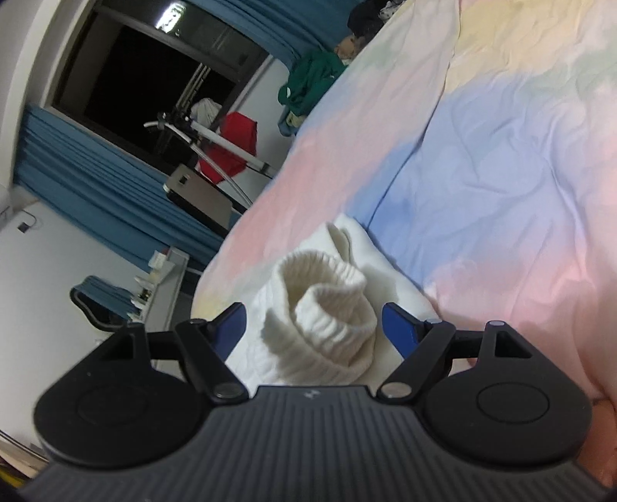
- the red cloth @ (240, 132) observed depth: 1.35 m
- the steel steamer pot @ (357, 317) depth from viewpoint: not visible
- depth at the point at (264, 66): 1.50 m
